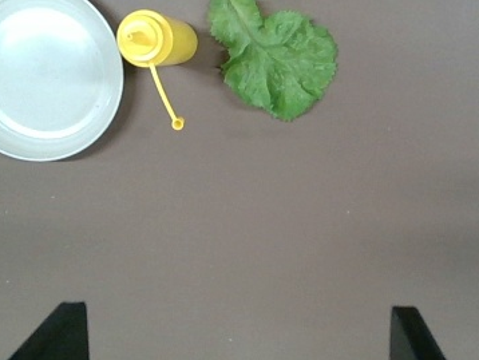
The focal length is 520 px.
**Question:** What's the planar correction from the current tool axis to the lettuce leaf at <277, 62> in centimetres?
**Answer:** Right by 1.5 cm, up by 8.5 cm.

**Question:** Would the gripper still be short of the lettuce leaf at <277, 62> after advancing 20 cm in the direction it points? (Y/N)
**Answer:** Y.

